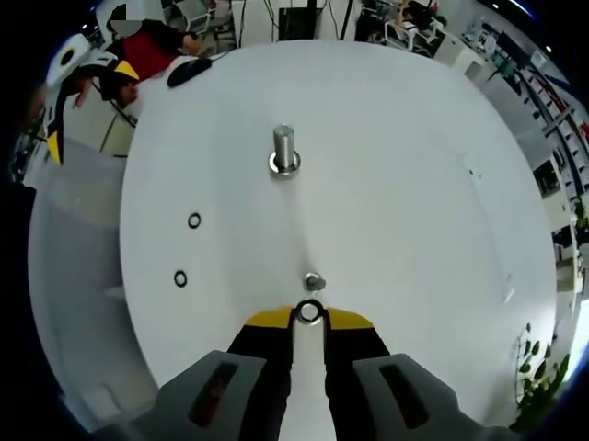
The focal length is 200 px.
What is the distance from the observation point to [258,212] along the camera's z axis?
208 mm

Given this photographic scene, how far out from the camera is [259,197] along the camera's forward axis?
0.21 m

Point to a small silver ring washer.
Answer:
(310, 311)

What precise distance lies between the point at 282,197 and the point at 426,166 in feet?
0.71

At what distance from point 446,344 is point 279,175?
1.038 ft

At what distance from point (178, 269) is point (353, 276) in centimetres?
19.4

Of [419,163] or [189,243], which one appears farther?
[419,163]

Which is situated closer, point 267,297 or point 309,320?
point 309,320

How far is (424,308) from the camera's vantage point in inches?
7.28

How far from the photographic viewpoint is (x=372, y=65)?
1.043 ft

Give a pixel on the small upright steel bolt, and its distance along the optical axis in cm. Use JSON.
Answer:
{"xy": [315, 282], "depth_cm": 18.8}

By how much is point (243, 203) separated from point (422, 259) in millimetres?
222

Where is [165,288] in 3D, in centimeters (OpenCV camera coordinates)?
(-15.7, 7.4, 17.9)

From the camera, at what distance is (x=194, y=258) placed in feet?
0.63

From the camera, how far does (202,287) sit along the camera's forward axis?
183 millimetres

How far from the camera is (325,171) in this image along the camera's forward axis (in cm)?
22.5

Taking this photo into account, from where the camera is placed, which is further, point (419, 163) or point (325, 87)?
point (325, 87)

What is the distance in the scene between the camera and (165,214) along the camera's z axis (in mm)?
202

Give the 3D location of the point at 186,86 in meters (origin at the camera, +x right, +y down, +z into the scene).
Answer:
(-0.236, -0.285, 0.275)
